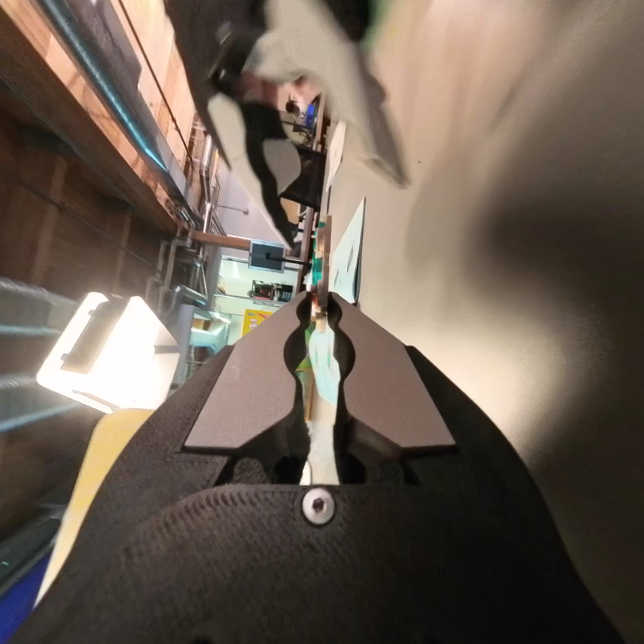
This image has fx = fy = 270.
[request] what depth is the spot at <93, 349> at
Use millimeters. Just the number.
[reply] 504
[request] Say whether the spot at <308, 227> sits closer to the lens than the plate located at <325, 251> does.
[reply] No
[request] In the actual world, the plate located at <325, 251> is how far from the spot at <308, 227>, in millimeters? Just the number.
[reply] 2518
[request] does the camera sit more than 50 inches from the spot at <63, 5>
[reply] Yes
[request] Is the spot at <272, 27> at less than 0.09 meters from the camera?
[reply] No
